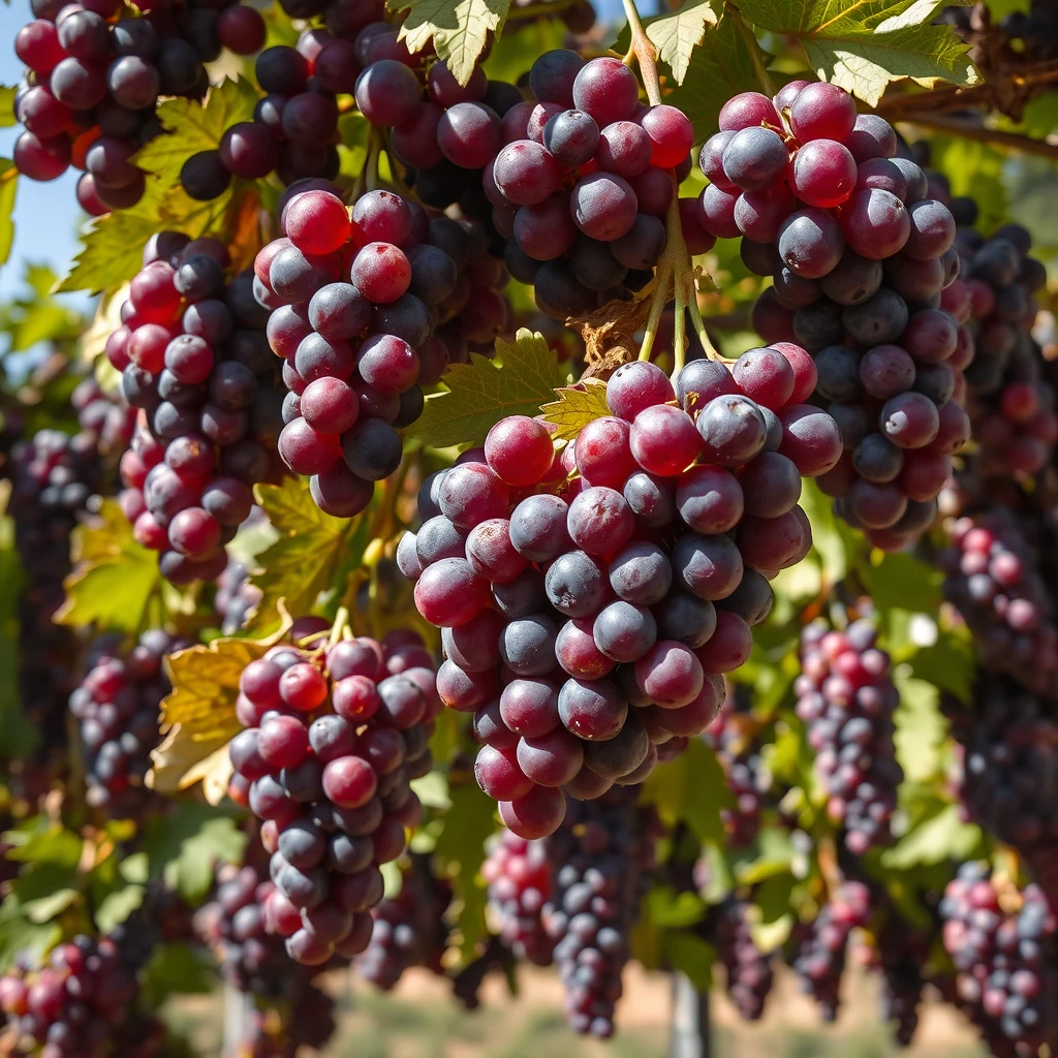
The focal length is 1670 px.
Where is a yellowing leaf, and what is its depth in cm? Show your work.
Pixel: (201, 714)
Edge pixels: (174, 792), (226, 641)
Apparent size = √((226 − 174)² + (792 − 641)²) = 160 px
Actual size ≈ 6.0 cm
Depth = focal length × actual size / apparent size = 1670 × 6.0 / 160 = 62.6 cm
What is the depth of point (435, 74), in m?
0.548
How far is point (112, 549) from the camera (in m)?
0.892
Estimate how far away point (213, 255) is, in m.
0.593
